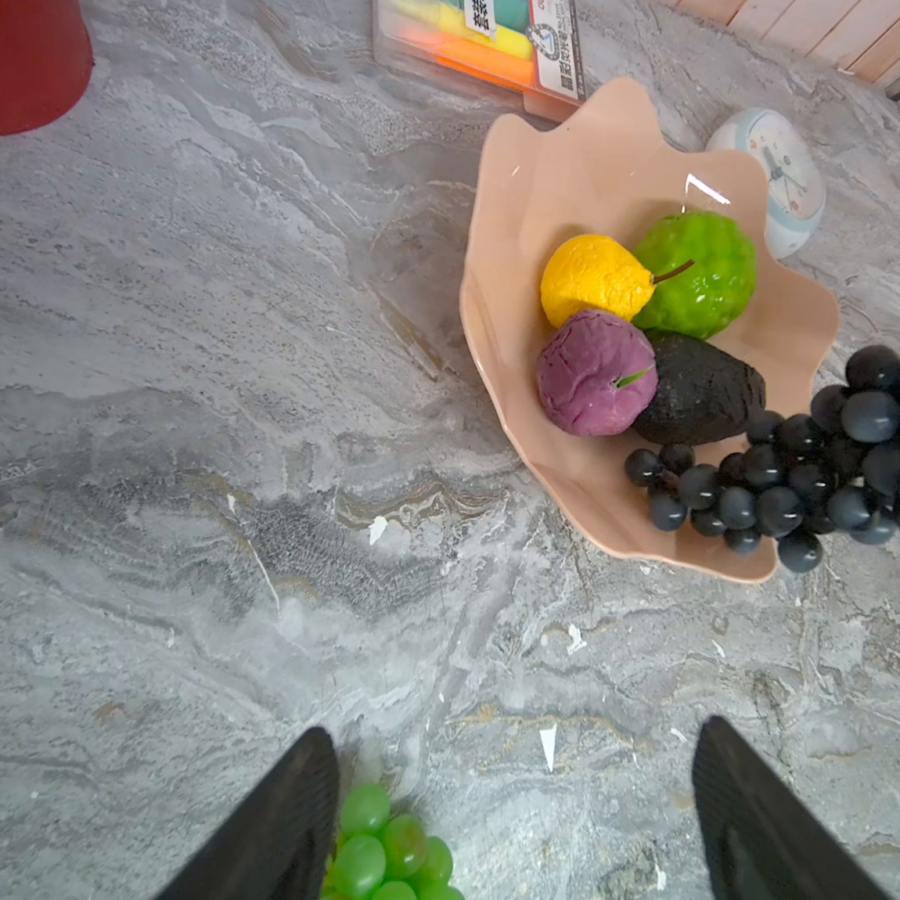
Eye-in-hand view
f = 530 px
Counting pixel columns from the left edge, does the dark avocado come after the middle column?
yes
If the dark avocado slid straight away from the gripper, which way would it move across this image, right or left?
right
